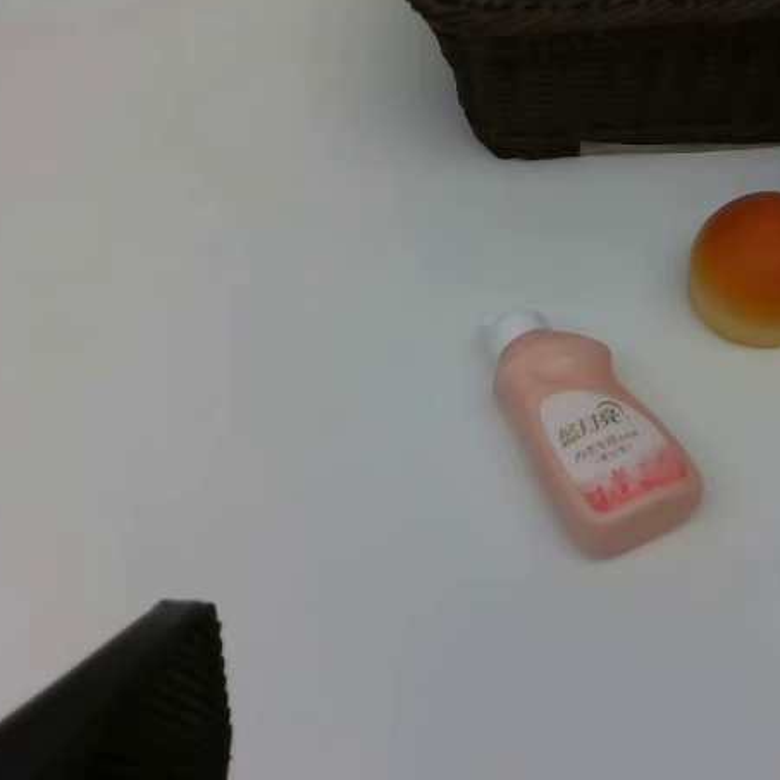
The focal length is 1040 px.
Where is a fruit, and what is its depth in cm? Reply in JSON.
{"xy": [765, 267], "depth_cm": 44.8}
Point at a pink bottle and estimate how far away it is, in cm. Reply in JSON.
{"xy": [594, 453], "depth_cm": 40.8}
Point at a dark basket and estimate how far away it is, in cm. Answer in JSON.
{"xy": [698, 74], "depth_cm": 51.0}
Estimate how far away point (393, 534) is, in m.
0.423
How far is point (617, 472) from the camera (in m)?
0.402
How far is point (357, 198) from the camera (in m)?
0.529
